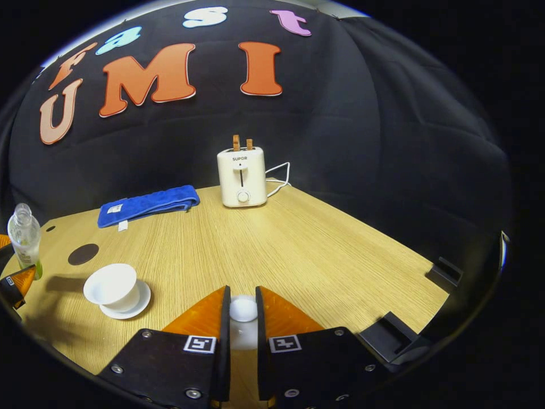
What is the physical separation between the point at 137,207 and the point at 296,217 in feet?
1.519

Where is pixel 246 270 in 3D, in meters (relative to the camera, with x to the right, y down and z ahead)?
(-0.035, 0.109, 0.247)

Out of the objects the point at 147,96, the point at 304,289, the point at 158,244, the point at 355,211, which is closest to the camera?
the point at 304,289

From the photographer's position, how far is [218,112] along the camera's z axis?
22.09 inches

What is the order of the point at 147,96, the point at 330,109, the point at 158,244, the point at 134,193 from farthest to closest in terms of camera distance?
the point at 330,109 > the point at 134,193 > the point at 147,96 > the point at 158,244

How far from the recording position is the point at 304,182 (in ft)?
2.762

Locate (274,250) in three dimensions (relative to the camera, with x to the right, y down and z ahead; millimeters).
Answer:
(5, 88, 297)

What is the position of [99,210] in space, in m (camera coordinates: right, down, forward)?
(-0.666, 0.020, 0.463)

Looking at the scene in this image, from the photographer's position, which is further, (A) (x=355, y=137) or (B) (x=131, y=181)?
(A) (x=355, y=137)

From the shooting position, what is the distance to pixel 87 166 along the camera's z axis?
1.265 ft

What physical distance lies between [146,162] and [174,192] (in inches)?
7.10

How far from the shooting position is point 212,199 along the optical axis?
0.564 metres

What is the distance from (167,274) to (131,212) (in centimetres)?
33.4

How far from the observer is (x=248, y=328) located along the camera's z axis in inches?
3.77

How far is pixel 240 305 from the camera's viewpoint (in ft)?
0.374

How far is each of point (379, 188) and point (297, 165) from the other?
0.399 metres

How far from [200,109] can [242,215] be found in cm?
45.8

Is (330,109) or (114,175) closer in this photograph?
(114,175)

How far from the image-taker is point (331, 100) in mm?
662

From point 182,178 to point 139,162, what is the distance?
186 mm

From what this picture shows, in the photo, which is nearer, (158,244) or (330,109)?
(158,244)

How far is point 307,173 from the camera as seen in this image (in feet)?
2.704

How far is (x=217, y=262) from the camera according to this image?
263 mm
